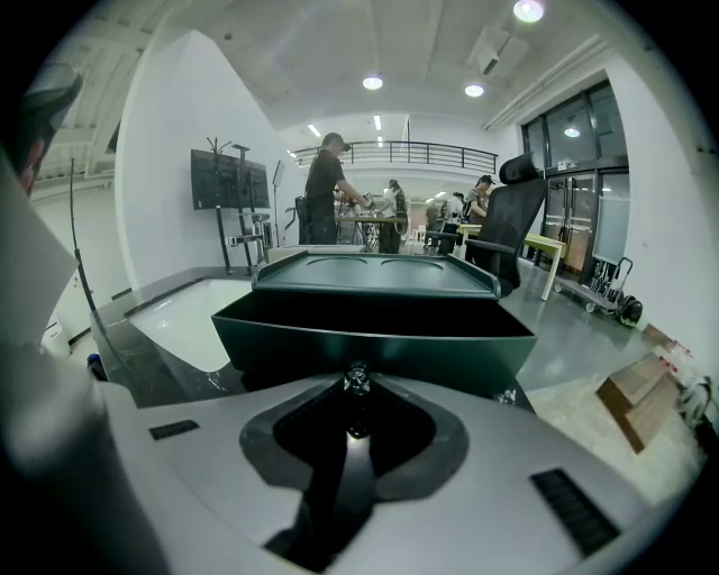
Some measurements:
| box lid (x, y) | <376, 275> |
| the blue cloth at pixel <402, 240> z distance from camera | Blue cloth not found. |
